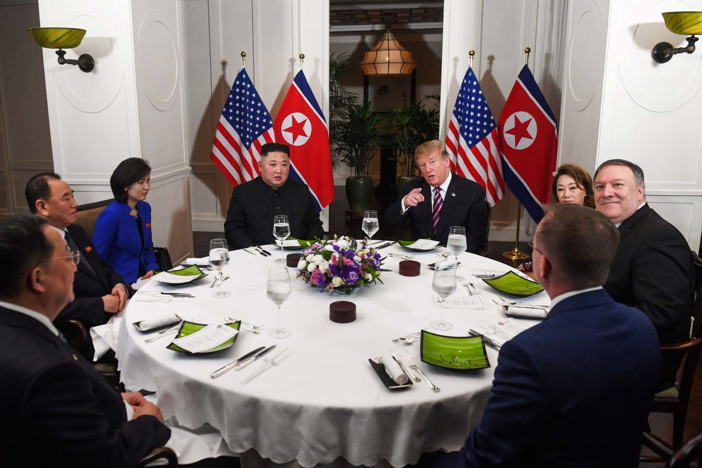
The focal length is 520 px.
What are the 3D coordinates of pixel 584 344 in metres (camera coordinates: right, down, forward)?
(0.52, 0.24, 1.15)

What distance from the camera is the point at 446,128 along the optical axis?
19.5 ft

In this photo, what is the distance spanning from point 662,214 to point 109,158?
4.35 m

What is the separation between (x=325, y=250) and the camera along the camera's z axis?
2148mm

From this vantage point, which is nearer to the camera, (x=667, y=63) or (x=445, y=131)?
(x=667, y=63)

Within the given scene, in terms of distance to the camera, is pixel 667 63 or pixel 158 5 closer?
pixel 667 63

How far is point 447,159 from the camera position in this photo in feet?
11.4

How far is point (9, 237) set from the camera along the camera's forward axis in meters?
1.12

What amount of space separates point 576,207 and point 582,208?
0.02 meters

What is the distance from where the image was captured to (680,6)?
3.57 metres

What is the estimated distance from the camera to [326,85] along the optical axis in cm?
596

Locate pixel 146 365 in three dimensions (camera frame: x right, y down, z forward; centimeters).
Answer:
(-68, 44, 172)

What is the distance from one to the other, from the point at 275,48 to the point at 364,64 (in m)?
1.94

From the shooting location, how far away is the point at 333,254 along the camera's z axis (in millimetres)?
2092

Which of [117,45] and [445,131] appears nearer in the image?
[117,45]

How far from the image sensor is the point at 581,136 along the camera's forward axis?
429 centimetres

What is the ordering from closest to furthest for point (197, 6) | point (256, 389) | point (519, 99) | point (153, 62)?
point (256, 389), point (153, 62), point (519, 99), point (197, 6)

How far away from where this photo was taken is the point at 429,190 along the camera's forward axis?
3.62 meters

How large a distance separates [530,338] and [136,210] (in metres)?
2.70

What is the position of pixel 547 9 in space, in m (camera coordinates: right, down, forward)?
(2.15, -2.46, 5.67)

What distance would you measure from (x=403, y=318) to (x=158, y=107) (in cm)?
349

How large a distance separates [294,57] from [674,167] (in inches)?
161

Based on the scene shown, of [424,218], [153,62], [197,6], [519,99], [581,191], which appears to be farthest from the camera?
[197,6]
